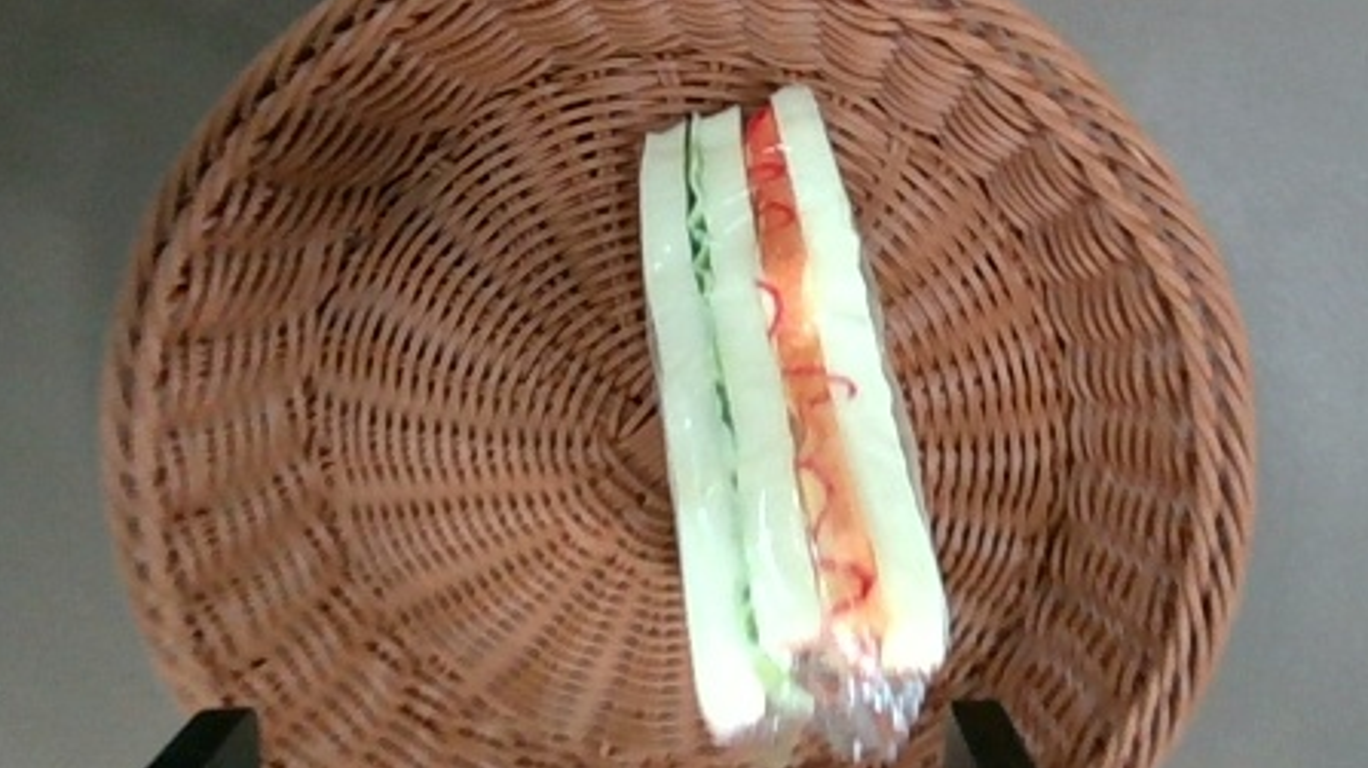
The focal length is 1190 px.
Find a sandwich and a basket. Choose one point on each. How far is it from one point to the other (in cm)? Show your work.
Sandwich: at (788, 426), depth ≈ 24.9 cm
Basket: at (368, 426), depth ≈ 33.8 cm
Gap in the image plane ≈ 11.9 cm
Depth gap = 33.8 - 24.9 = 8.9 cm
Total distance = √(gap in the image plane² + depth gap²) = √(11.9² + 8.9²) = 14.9 cm
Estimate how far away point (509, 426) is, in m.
0.34
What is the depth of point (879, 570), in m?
0.23
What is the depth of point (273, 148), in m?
0.29
